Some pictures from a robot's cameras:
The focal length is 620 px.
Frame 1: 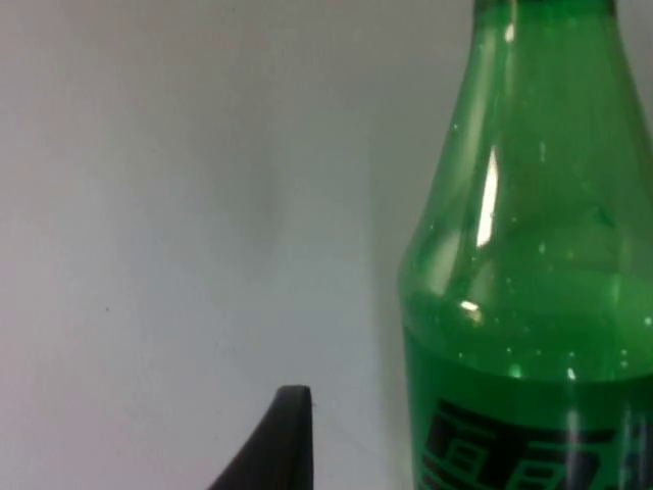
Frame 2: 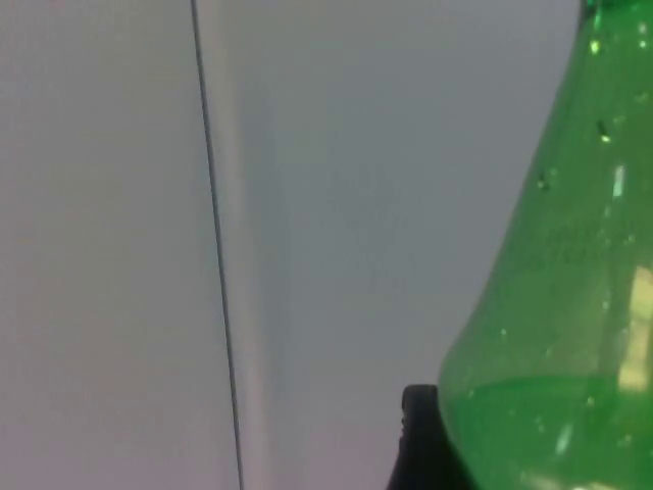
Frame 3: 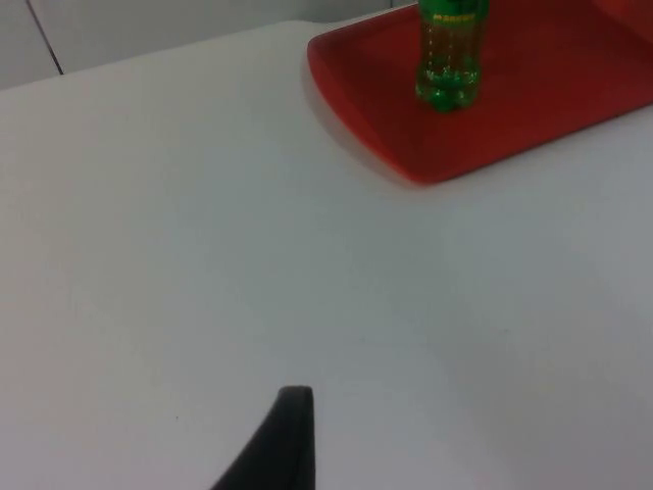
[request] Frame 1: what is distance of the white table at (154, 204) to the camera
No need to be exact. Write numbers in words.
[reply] seventeen centimetres
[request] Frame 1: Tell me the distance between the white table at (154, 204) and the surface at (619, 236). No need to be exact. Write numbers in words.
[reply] twelve centimetres
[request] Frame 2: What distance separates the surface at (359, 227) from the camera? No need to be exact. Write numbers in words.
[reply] thirty-seven centimetres
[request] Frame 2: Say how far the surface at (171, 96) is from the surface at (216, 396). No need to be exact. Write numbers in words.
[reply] twenty centimetres
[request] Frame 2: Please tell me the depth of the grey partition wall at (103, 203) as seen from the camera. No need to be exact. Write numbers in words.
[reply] thirty-seven centimetres
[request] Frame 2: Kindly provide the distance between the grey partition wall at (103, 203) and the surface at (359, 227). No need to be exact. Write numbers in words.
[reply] fifteen centimetres
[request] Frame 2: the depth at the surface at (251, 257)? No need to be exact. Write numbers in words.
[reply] forty centimetres
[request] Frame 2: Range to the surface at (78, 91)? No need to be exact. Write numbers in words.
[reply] thirty-six centimetres
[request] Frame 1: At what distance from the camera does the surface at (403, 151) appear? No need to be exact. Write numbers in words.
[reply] sixteen centimetres
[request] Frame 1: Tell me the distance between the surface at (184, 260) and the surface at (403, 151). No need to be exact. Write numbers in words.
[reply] seven centimetres
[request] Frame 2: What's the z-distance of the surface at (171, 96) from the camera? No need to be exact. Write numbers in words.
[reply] thirty-nine centimetres
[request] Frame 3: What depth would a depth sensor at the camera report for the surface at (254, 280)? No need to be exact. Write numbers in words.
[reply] fifty centimetres
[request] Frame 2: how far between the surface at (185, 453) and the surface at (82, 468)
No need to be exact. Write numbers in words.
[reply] six centimetres
